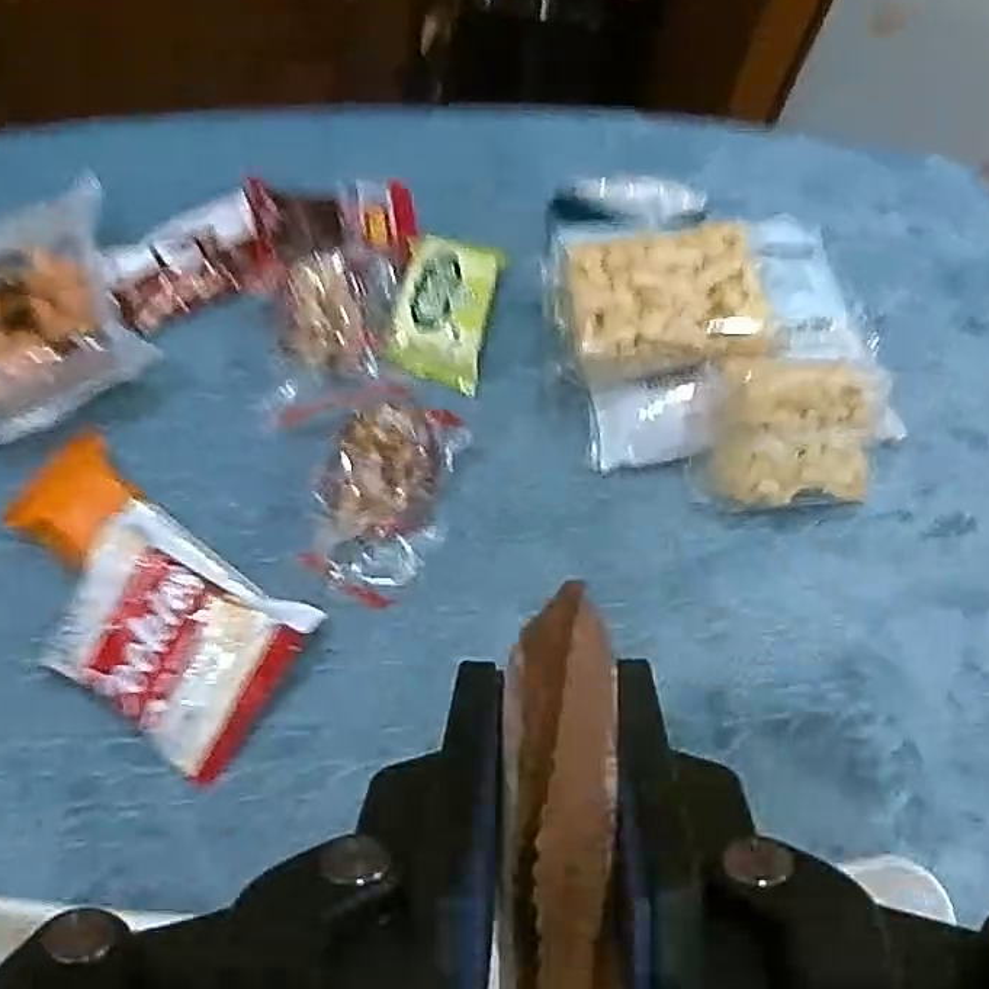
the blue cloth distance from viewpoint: 37 cm
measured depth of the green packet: 40 cm
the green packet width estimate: 4 cm
